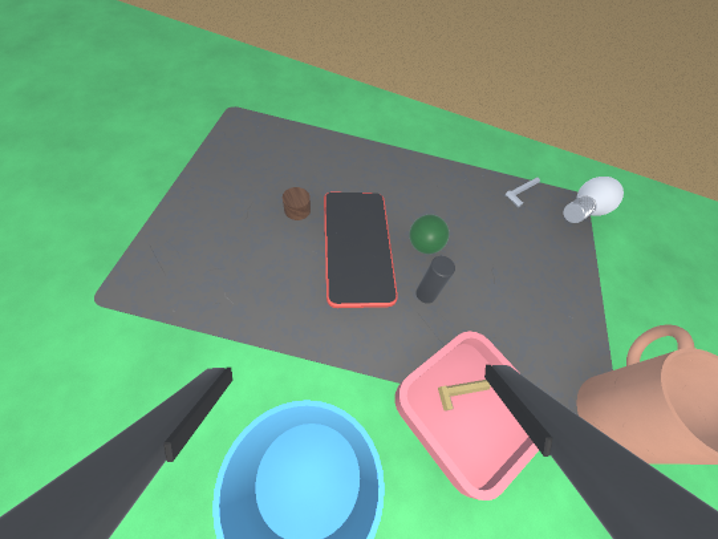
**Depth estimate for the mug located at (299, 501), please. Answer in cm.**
It's about 24.0 centimetres away.

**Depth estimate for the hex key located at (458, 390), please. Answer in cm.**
It's about 28.6 centimetres away.

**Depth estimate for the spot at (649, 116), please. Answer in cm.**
It's about 175.8 centimetres away.

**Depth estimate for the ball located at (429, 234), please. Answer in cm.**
It's about 34.0 centimetres away.

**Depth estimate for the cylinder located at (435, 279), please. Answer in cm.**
It's about 29.9 centimetres away.

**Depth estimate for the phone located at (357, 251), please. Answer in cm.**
It's about 35.6 centimetres away.

